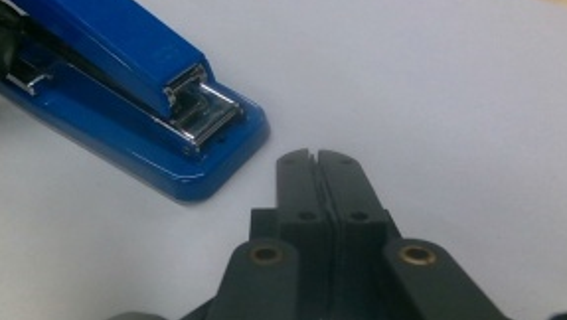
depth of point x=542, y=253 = 14.1cm
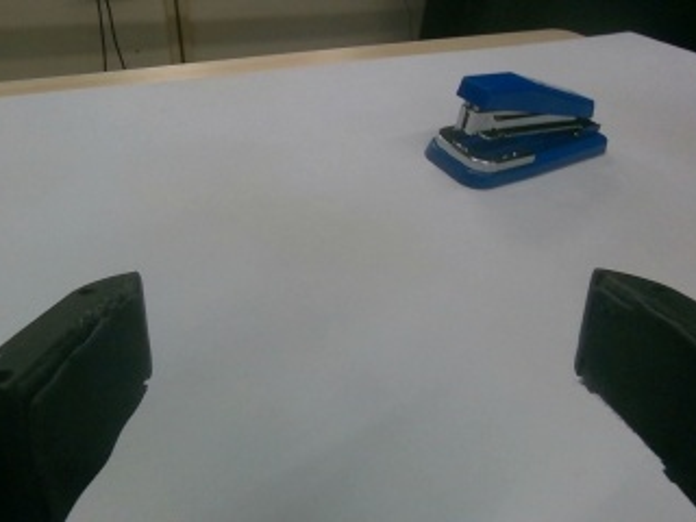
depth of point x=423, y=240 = 25.5cm
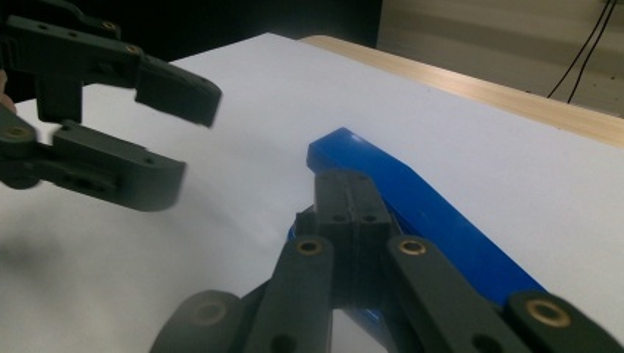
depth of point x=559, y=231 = 17.3cm
